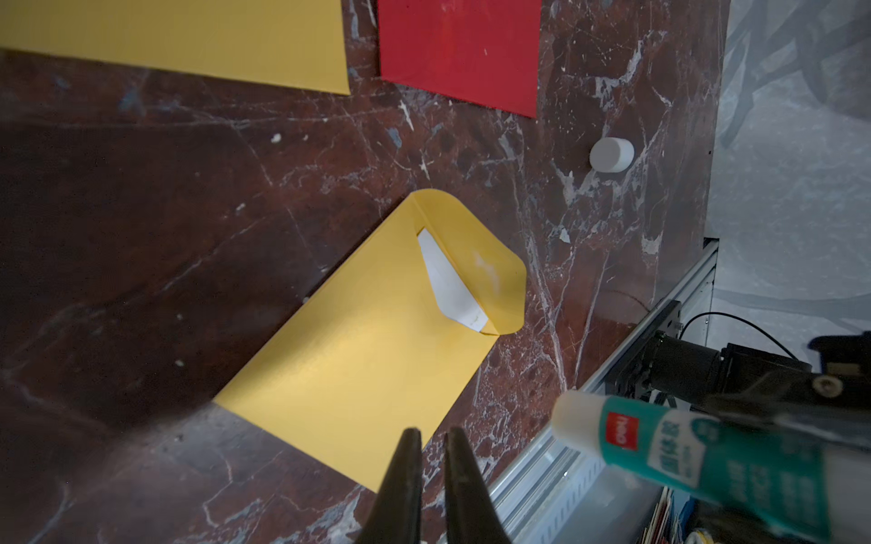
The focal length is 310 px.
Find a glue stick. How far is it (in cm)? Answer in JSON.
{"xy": [697, 451], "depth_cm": 8.8}
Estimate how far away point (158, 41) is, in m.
0.09
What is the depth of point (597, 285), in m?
0.29
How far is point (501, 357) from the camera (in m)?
0.21
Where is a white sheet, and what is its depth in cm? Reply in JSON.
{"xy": [447, 277], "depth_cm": 16.6}
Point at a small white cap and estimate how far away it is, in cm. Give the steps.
Position in the image: (611, 155)
Endpoints: (590, 153), (633, 157)
Span in pixels = √((633 − 590)² + (157 − 153)²) = 43 px
Physical span ≈ 3.1 cm
Depth = focal length × physical span ÷ span in pixels = 310 × 3.1 ÷ 43 = 22.3 cm
